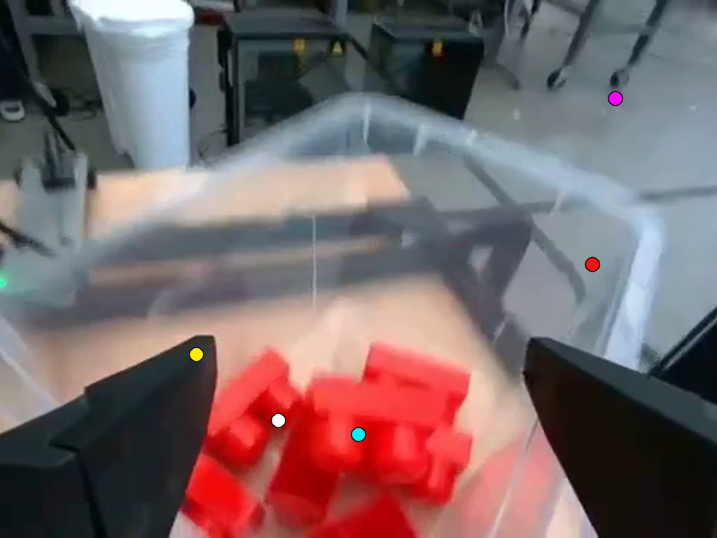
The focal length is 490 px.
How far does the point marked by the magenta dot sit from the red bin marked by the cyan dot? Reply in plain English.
The point marked by the magenta dot lies at a distance from the red bin marked by the cyan dot of about 3.656 m.

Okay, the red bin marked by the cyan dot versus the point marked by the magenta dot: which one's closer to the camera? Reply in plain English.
Between the red bin marked by the cyan dot and the point marked by the magenta dot, the one more in the foreground is the red bin marked by the cyan dot.

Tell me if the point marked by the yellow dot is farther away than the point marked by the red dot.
No.

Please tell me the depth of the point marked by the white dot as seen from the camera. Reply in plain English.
The z-distance from the camera to the point marked by the white dot is 0.269 m.

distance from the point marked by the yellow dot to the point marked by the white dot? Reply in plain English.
The segment joining the point marked by the yellow dot and the point marked by the white dot has a length of 0.191 m.

